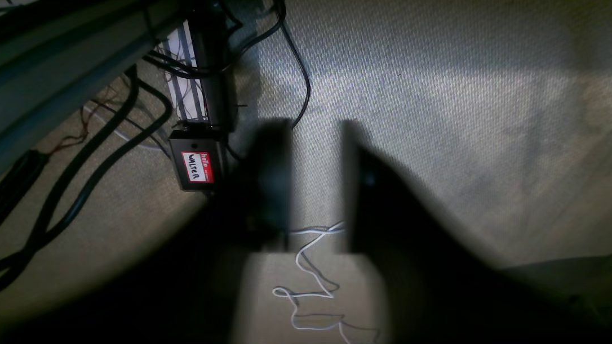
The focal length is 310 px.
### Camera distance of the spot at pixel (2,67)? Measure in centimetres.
Roughly 17.4 cm

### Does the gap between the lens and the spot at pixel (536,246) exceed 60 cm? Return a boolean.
True

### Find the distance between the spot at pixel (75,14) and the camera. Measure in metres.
Roughly 0.237 m

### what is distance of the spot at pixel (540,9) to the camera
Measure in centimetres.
Roughly 54.2 cm

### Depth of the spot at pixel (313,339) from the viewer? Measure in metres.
Roughly 1.373 m

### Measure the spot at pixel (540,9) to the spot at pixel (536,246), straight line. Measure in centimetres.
Roughly 77.1 cm

